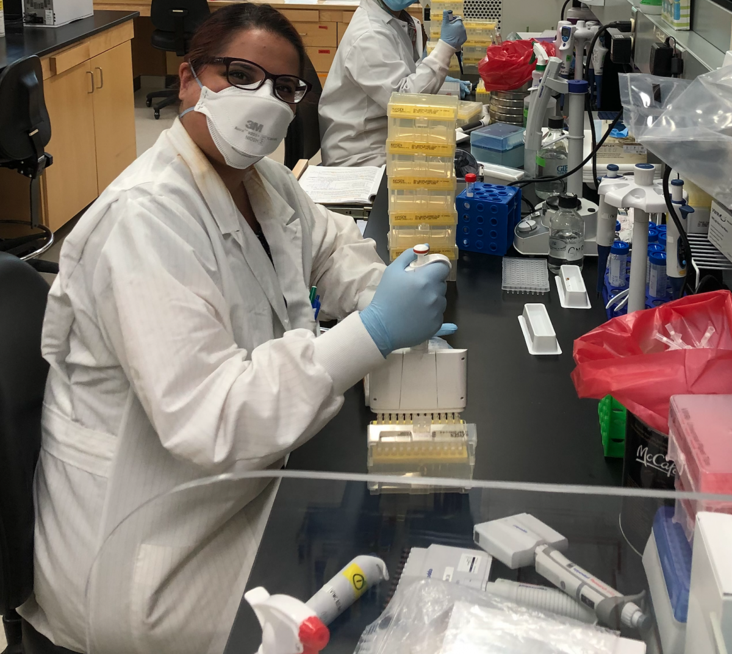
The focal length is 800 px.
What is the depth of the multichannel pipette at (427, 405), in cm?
111.1
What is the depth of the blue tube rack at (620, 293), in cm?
150.7
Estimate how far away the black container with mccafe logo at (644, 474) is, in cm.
91.9
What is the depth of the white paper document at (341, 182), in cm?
231.2
